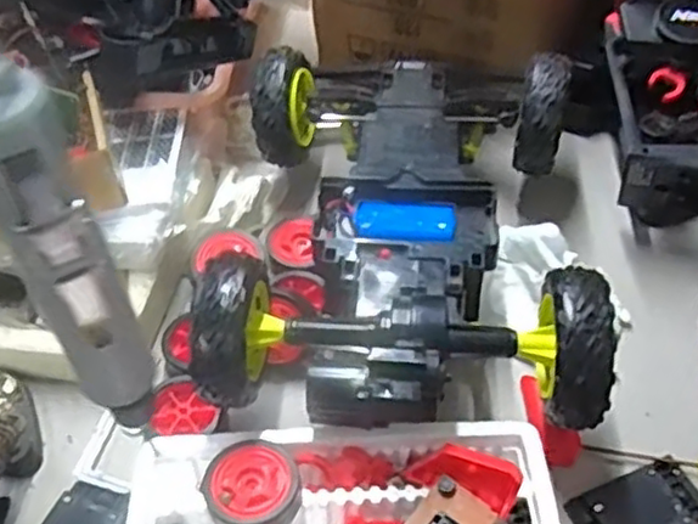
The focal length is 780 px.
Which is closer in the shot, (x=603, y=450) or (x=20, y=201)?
(x=20, y=201)

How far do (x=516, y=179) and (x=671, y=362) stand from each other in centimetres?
21.4

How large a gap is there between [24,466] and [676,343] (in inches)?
18.46

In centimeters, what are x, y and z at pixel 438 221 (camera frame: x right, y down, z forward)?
(6.4, -2.9, 56.4)

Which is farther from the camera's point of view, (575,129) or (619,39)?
(575,129)

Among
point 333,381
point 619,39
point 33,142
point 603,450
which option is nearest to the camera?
point 33,142

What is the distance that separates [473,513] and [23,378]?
34.4cm

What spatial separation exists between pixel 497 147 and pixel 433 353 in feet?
1.05

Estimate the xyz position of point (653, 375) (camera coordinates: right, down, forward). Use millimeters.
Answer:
(218, 81, 561)

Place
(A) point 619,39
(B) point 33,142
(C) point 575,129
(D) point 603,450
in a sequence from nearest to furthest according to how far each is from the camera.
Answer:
1. (B) point 33,142
2. (D) point 603,450
3. (A) point 619,39
4. (C) point 575,129

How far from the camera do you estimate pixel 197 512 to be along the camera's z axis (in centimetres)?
48.2

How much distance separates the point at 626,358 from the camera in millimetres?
574

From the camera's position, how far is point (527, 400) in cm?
54.9

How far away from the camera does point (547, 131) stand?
603 millimetres

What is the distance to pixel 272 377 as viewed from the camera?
0.58 m

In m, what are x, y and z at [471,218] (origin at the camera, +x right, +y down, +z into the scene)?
(0.089, -0.032, 0.568)

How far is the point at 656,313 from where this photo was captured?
0.60m

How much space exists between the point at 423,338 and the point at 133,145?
31.0cm

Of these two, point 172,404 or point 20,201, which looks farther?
point 172,404

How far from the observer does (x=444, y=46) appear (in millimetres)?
739

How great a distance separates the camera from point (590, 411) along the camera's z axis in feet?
1.45

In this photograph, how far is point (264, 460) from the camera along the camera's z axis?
474 millimetres

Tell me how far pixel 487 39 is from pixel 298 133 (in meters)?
0.20
